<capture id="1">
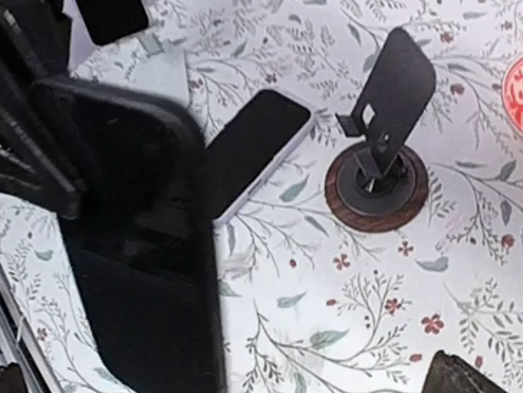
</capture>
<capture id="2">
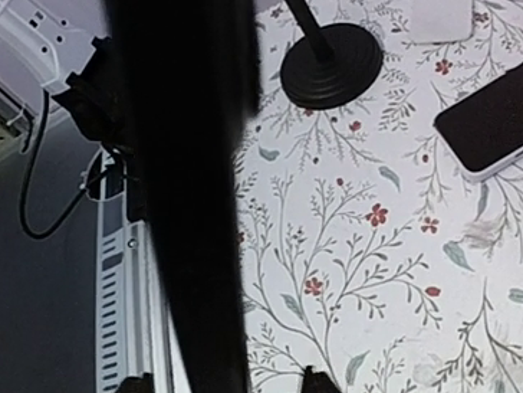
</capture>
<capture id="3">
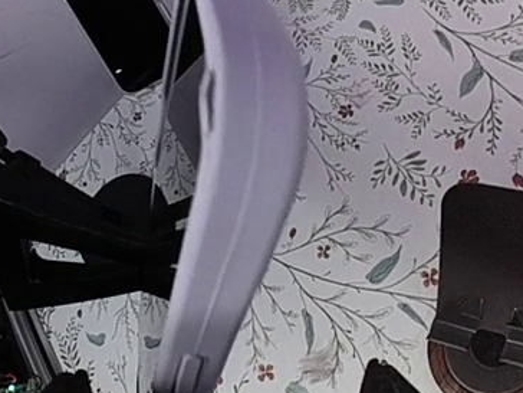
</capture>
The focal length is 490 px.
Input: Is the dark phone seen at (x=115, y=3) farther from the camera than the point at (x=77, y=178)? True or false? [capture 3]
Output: false
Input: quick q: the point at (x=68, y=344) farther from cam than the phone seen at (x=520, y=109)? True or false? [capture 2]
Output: true
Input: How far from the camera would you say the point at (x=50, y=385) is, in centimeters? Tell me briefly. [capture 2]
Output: The point at (x=50, y=385) appears at a camera distance of 45 cm.
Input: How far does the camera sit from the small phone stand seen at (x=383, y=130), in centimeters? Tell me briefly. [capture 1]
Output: The depth of the small phone stand seen at (x=383, y=130) is 36 cm.
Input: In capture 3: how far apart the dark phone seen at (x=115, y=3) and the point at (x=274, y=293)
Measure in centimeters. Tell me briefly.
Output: Going straight from the dark phone seen at (x=115, y=3) to the point at (x=274, y=293) covers 27 cm.
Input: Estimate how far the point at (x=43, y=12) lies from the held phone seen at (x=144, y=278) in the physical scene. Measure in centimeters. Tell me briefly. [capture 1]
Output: Between the held phone seen at (x=144, y=278) and the point at (x=43, y=12), the distance is 10 cm.
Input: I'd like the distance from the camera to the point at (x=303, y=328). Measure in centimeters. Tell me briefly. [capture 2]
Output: Measured from the camera, the point at (x=303, y=328) is 37 cm away.
